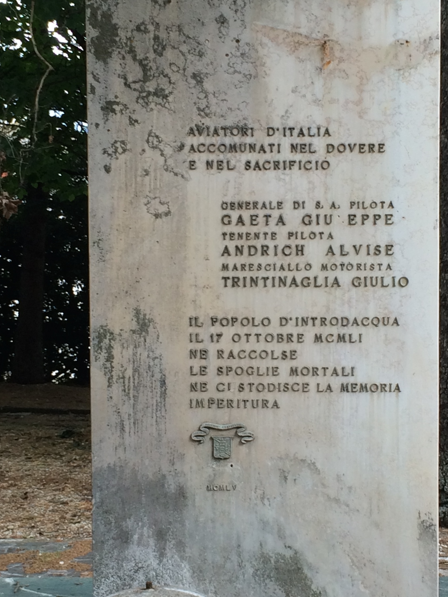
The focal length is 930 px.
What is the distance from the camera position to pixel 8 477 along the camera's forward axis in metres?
7.87

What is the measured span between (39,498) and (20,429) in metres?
3.20

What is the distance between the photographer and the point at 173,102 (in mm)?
3463

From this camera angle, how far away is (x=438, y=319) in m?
3.41

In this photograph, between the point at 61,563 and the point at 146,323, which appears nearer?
the point at 146,323

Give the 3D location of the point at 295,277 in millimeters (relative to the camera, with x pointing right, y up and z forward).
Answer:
(266, 80, 3471)

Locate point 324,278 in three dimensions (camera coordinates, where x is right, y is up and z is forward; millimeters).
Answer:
(373, 73, 3458)

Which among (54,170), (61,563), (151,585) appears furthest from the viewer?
(54,170)

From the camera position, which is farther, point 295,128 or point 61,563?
point 61,563

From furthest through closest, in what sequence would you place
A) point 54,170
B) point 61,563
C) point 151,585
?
point 54,170 > point 61,563 > point 151,585

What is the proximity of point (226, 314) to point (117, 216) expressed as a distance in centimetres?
54

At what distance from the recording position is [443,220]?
6.11 meters

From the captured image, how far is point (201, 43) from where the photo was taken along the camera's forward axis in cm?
346

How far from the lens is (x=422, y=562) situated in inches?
136

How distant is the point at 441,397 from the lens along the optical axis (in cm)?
590

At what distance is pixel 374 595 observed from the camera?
3.47 metres

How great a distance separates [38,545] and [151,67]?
3.30m

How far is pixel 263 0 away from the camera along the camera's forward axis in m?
3.44

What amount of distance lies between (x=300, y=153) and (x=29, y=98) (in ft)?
18.6

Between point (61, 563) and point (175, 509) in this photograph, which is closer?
point (175, 509)

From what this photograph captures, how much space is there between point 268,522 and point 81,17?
6.16 meters

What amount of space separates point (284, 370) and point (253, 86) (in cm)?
106

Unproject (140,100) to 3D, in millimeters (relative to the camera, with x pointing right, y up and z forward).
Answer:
(-306, 729, 3461)
